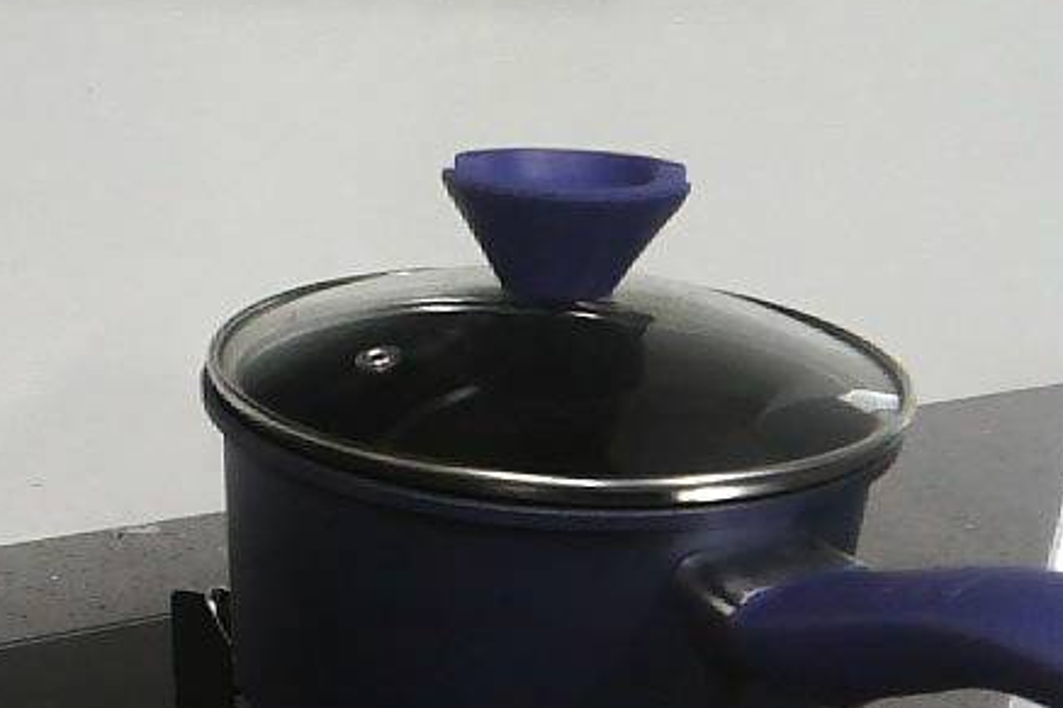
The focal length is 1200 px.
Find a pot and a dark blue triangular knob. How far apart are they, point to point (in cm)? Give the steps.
Pot: at (543, 512), depth ≈ 21.4 cm
Dark blue triangular knob: at (558, 220), depth ≈ 26.5 cm
Gap in the image plane ≈ 6.5 cm
Depth gap = 26.5 − 21.4 = 5.1 cm
Straight-line distance = √(gap in the image plane² + depth gap²) = √(6.5² + 5.1²) = 8.3 cm
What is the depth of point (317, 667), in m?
0.249
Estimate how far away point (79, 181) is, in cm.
49.4
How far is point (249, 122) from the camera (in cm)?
51.6
